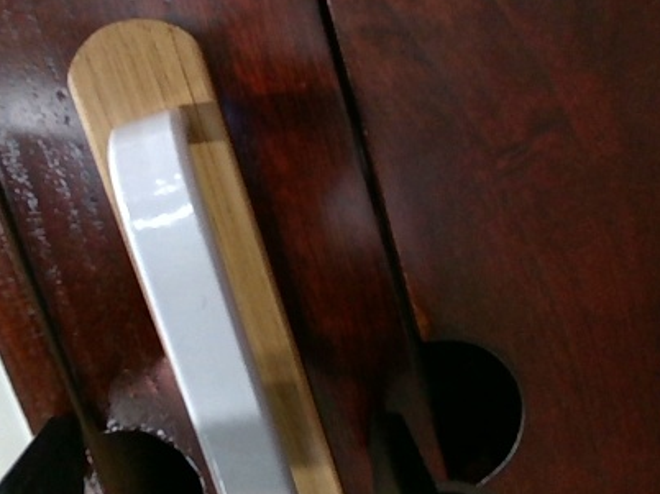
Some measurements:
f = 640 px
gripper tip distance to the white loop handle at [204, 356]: 5.1 centimetres
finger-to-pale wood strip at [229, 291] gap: 5.9 centimetres
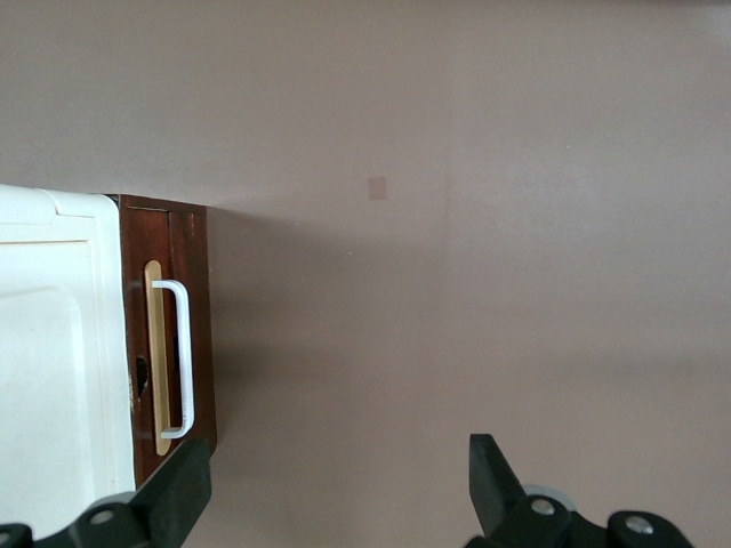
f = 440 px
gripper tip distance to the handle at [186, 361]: 35.2 centimetres
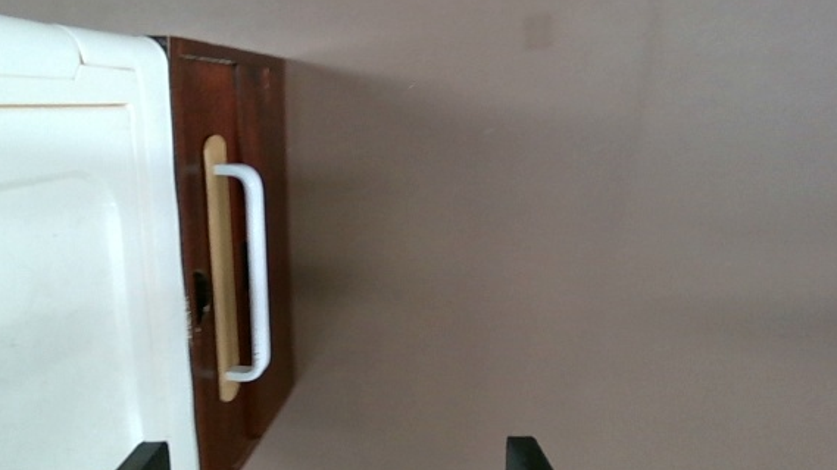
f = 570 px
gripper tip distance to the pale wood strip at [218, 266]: 27.9 centimetres
